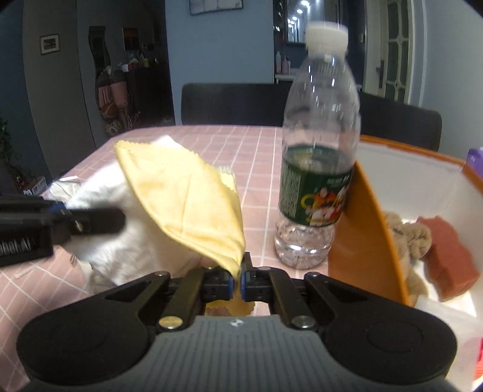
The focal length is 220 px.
Is it more than 300 millimetres from the camera to the yellow cloth at (184, 196)?
=> No.
Tell me the distance between the camera and the brown plush at (408, 238).
=> 192 millimetres.
How far off is the orange-rimmed white bin at (371, 211) from whoever took this picture?
=> 129 millimetres.
